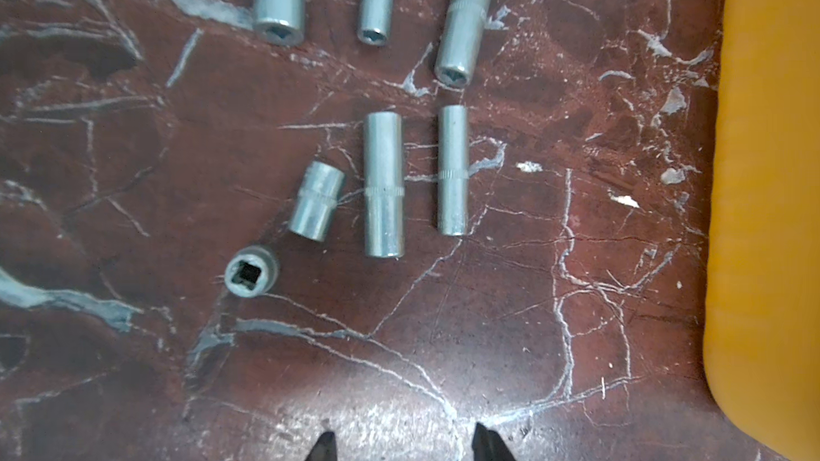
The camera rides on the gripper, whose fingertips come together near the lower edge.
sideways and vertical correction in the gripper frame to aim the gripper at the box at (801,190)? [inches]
Move 5.4 in right and 1.6 in up.
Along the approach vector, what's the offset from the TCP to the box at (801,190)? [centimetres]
It's 6.0 cm.
